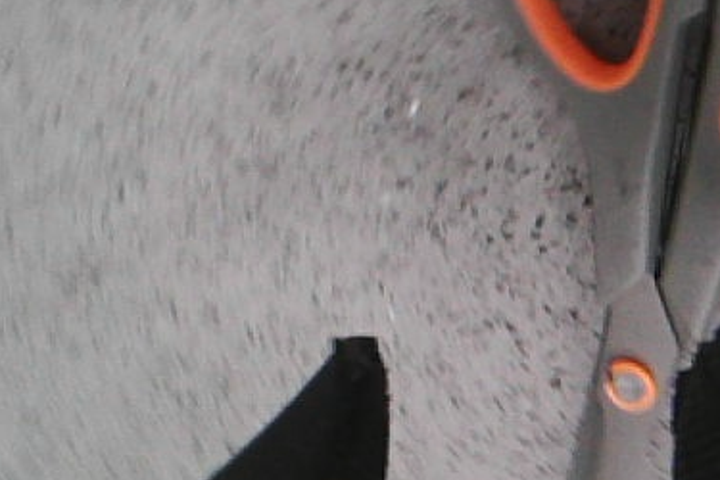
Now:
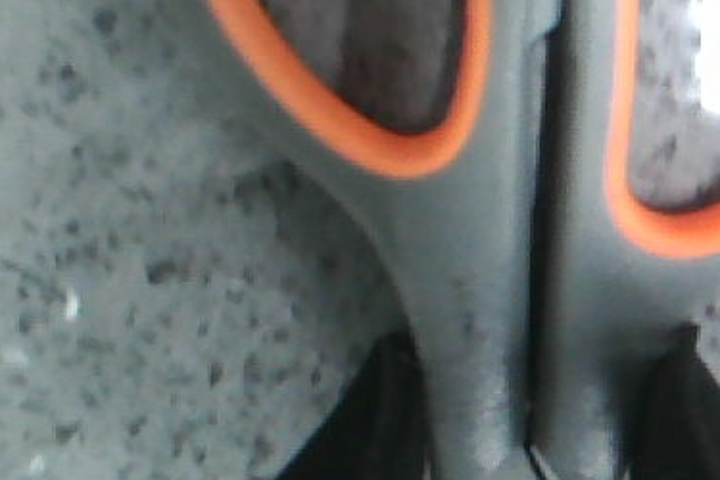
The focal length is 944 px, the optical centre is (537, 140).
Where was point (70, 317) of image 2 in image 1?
[412, 113]
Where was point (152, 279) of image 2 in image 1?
[459, 98]
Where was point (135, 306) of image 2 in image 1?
[448, 112]
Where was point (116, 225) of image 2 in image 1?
[443, 61]
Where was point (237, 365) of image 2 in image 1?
[501, 160]
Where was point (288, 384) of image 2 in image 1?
[530, 178]
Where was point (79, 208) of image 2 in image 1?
[425, 48]
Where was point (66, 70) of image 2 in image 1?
out of view
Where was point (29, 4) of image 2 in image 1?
out of view
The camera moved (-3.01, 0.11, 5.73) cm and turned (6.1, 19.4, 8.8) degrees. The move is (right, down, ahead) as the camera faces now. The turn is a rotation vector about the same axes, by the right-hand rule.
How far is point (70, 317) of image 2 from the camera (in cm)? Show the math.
In image 1: (412, 113)
Lens distortion: small
Corrected for the turn = (412, 113) rotated by (-6.1, -19.4, -8.8) degrees = (62, 265)
Shift in y = 265 - 317 = -52 px
Pixels from centre = 265 - 140 = 125 px
Depth = (focal length * move down - pixels from centre * move ahead) / shift = (944 * 0.11 - 125 * 5.73) / (-52) = (103.84 - 716.25) / (-52) = -612.41 / (-52) = 11.8 cm
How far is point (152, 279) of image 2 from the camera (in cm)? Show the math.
In image 1: (459, 98)
Lens distortion: small
Corrected for the turn = (459, 98) rotated by (-6.1, -19.4, -8.8) degrees = (117, 240)
Shift in y = 240 - 279 = -39 px
Pixels from centre = 240 - 140 = 100 px
Depth = (focal length * move down - pixels from centre * move ahead) / shift = (944 * 0.11 - 100 * 5.73) / (-39) = (103.84 - 573) / (-39) = -469.16 / (-39) = 12.0 cm
